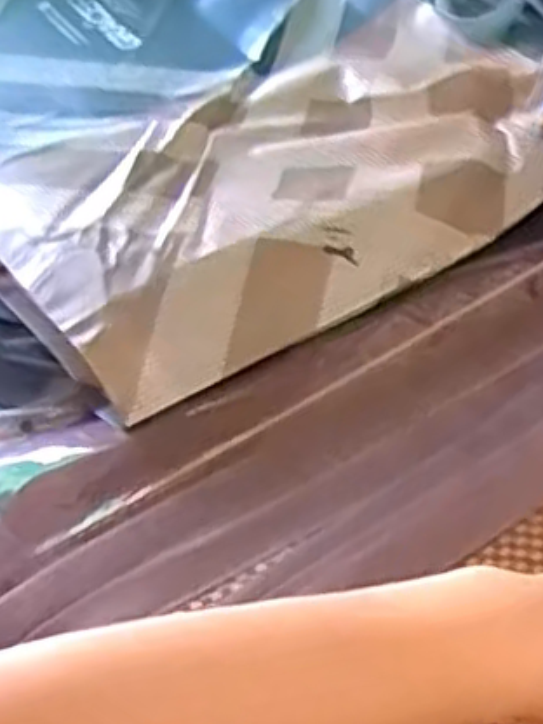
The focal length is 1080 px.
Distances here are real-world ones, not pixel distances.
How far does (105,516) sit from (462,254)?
0.280 m

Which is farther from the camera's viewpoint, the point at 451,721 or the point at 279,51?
the point at 279,51

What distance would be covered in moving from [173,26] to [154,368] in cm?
44.2

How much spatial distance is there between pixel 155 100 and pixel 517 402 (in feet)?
1.247

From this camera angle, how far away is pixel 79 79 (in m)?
0.827

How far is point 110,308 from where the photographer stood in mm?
600

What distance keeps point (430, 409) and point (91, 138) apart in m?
0.332

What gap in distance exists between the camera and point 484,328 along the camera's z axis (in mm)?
621

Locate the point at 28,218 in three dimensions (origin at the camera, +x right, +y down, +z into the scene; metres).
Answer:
(-0.148, -0.087, 0.668)

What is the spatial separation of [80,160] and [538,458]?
377mm

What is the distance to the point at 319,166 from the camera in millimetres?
715

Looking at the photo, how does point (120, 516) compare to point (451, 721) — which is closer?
point (451, 721)

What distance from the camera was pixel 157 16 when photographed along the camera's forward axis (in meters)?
0.938

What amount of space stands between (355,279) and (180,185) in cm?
14.4

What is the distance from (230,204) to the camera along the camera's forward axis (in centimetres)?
67.6

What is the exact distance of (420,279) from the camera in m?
0.650

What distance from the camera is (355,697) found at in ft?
0.983

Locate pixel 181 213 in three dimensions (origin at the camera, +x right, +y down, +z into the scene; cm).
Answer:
(-5.5, -9.1, 67.0)

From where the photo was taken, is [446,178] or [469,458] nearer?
[469,458]

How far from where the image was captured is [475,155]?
2.310 ft

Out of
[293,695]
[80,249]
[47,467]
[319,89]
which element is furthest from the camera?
[319,89]

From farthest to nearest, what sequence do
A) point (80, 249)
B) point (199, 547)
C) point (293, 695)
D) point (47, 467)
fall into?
point (80, 249), point (47, 467), point (199, 547), point (293, 695)

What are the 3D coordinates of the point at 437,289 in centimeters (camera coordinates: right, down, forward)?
(9.9, -4.3, 64.7)
